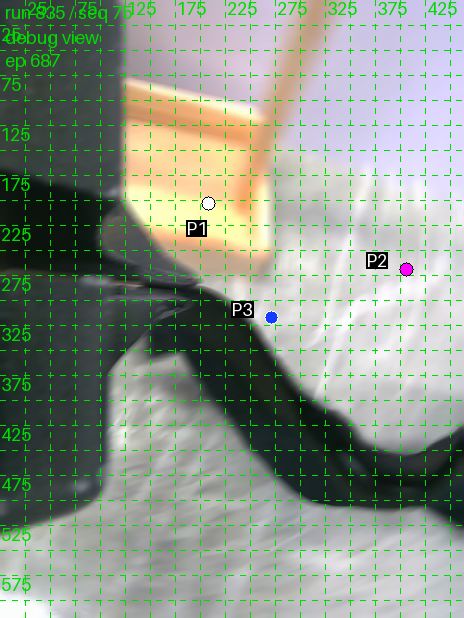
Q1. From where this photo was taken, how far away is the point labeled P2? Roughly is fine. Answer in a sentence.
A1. From where the picture was taken, the point labeled P2 is about 0.54 meters away.

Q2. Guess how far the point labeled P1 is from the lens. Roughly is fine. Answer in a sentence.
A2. The point labeled P1 is at a depth of 0.48 meters.

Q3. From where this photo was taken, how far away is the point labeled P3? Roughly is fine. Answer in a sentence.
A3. From the viewpoint of this photo, the point labeled P3 is 0.44 meters away.

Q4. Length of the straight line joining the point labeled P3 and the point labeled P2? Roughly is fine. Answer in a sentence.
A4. The distance of the point labeled P3 from the point labeled P2 is about 0.23 meters.

